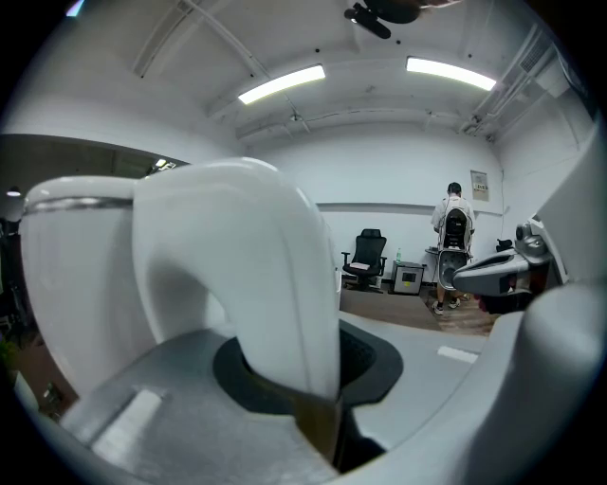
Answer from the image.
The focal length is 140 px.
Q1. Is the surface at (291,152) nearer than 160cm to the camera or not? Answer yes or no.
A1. No

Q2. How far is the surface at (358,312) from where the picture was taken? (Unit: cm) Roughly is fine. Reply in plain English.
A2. I'd estimate 40cm.

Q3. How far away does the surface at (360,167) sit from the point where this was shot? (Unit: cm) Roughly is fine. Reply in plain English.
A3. It's 223cm away.

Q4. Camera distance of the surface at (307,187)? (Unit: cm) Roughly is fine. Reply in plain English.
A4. Looks like 264cm.

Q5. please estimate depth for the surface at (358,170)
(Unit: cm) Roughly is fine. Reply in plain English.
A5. Maybe 226cm.

